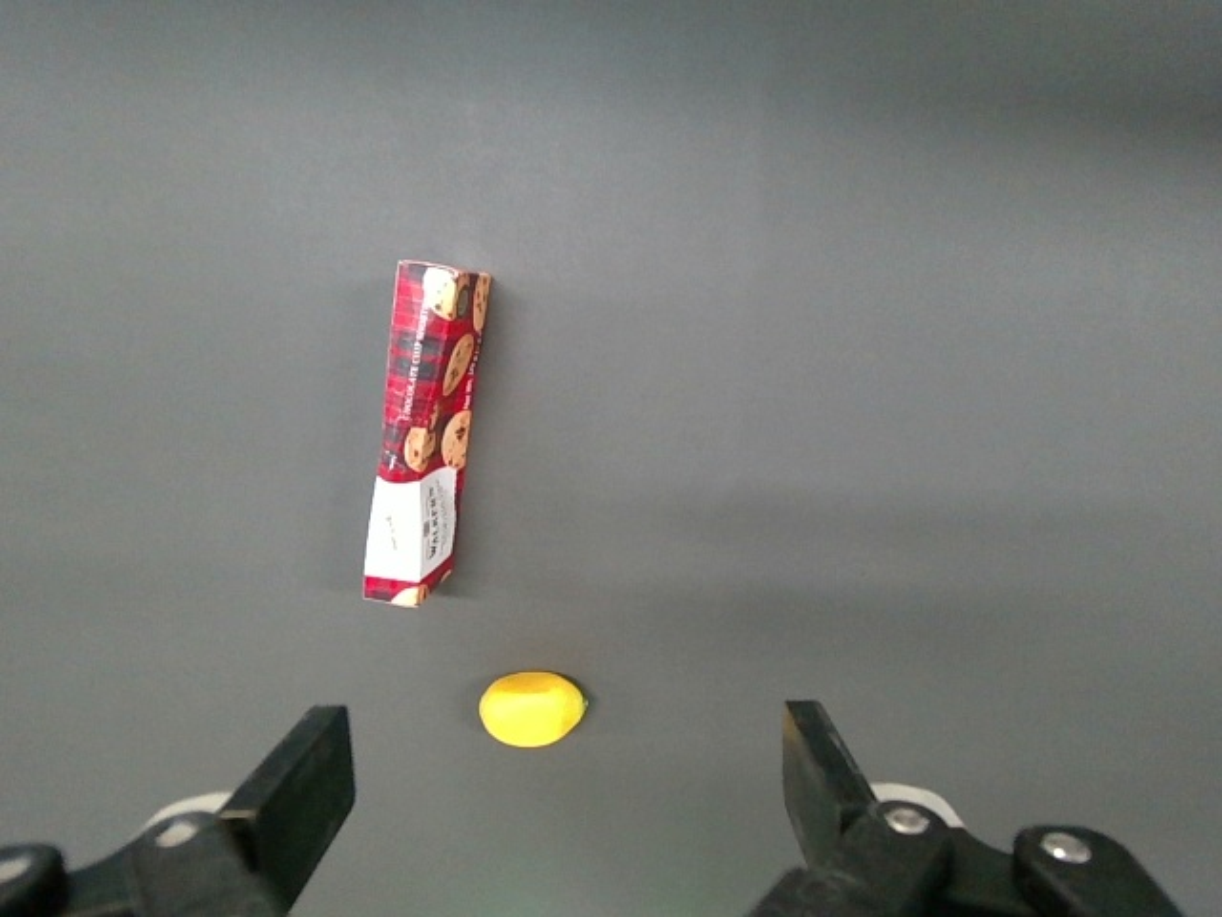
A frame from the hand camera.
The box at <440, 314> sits 0.466 m from the camera.
